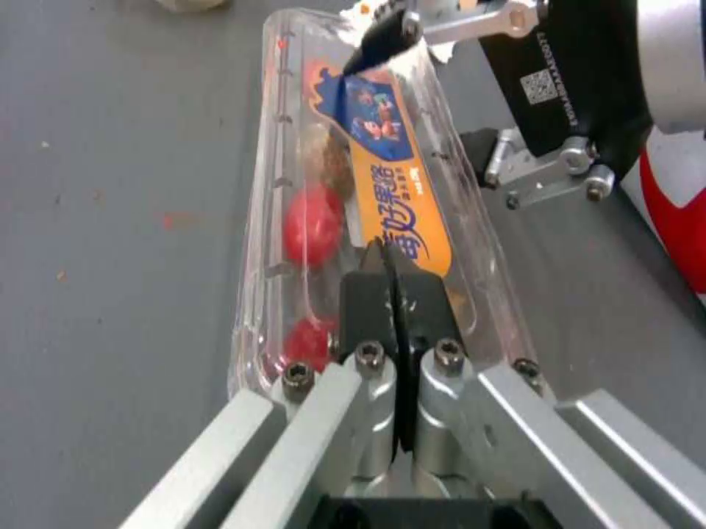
what depth is point [651, 233] at 10.5 inches.
distance camera point [163, 145] 7.3 inches.
dist point [635, 63] to point [660, 423]? 5.4 inches.
What is the depth value of point [635, 63]? 4.4 inches.
Can you tell if point [581, 454] is more than 1 inch away from the camera? True or false? True.
Distance of point [682, 255] from the lens? 9.4 inches.
Is point [143, 40] nearer to the camera than point [660, 423], or the other way round? Point [660, 423].
